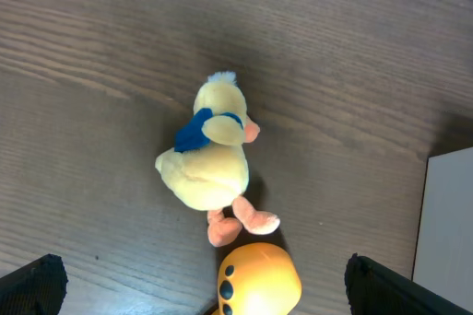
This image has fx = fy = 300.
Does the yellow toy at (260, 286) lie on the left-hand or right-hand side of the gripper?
right
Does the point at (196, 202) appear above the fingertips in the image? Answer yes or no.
Yes
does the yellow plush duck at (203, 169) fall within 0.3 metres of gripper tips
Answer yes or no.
Yes
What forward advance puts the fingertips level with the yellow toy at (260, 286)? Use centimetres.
8.7
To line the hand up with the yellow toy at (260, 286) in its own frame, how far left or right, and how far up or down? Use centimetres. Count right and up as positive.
4.3, -10.4
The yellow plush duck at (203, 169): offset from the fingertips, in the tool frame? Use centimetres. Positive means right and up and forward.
0.1, -3.1, 13.4
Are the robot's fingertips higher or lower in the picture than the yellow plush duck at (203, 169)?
Lower
